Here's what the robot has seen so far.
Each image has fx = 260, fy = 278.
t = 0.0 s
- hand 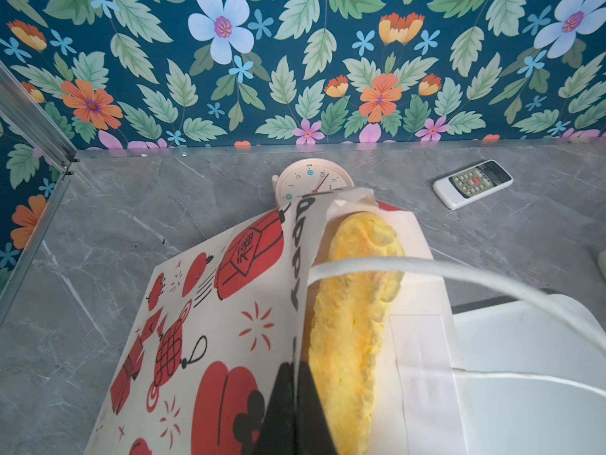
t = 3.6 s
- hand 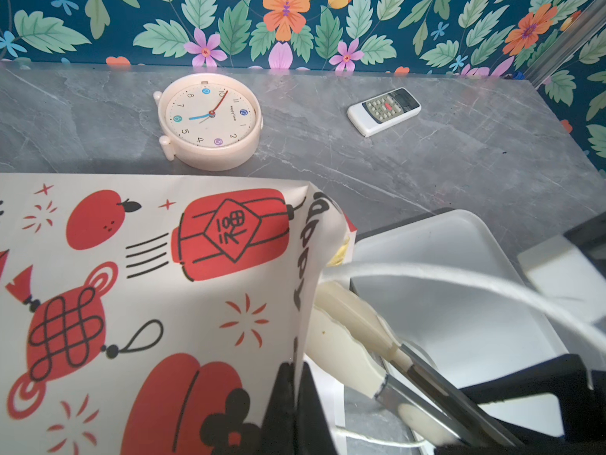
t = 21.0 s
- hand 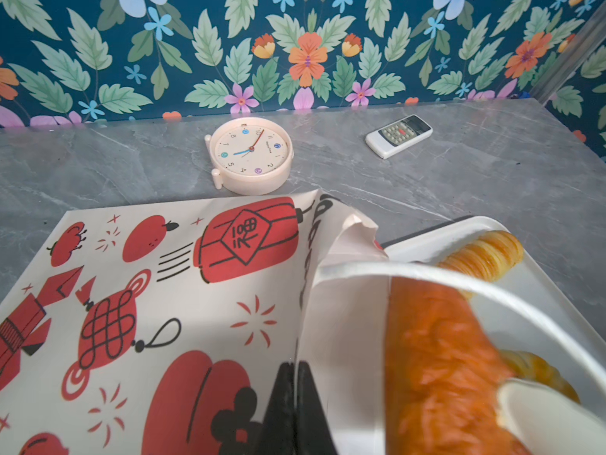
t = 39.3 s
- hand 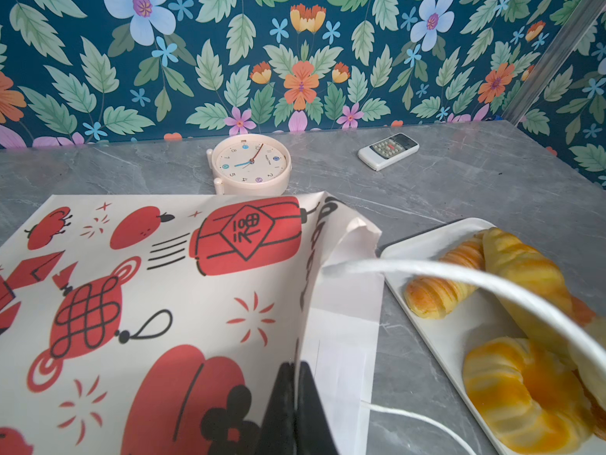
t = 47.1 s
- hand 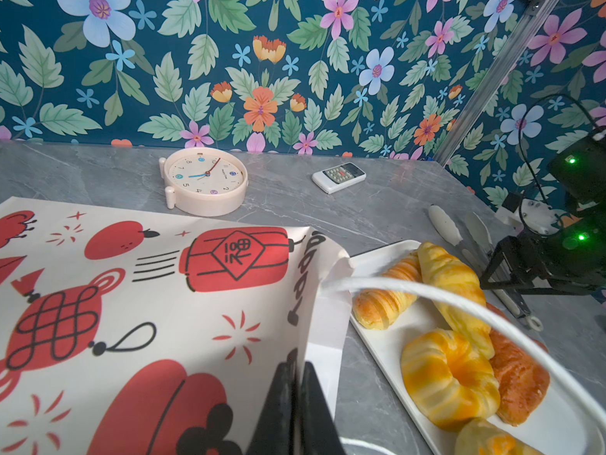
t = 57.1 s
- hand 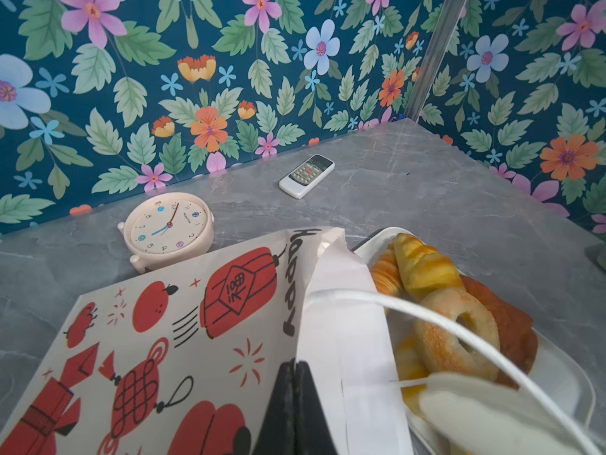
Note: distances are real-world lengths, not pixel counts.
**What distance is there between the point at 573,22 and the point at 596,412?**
588 mm

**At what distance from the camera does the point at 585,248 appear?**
475 mm

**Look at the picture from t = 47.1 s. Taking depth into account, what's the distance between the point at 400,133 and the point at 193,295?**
706 mm

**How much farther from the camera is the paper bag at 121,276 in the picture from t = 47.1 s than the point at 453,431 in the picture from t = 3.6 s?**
32 mm

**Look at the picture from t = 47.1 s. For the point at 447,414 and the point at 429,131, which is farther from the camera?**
the point at 429,131

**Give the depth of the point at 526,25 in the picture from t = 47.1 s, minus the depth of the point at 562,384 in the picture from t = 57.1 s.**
295 mm

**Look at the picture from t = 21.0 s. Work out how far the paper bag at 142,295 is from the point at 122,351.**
32 mm

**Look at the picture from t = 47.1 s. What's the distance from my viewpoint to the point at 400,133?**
713 mm

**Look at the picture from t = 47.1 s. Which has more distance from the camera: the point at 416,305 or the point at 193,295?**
the point at 416,305

